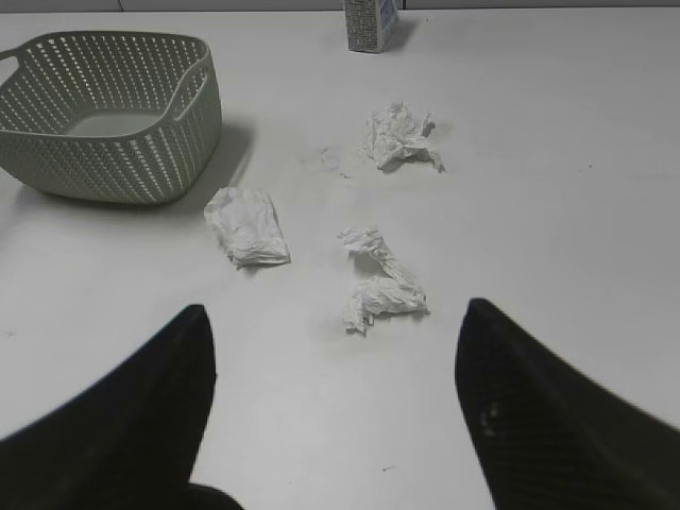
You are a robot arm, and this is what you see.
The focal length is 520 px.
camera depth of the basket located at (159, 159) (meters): 0.42
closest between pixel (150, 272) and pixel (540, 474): pixel (540, 474)
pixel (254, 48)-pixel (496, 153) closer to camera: pixel (496, 153)
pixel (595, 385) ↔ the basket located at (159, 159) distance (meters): 0.39
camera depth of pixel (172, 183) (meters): 0.44
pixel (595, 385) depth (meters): 0.08
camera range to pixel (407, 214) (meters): 0.43
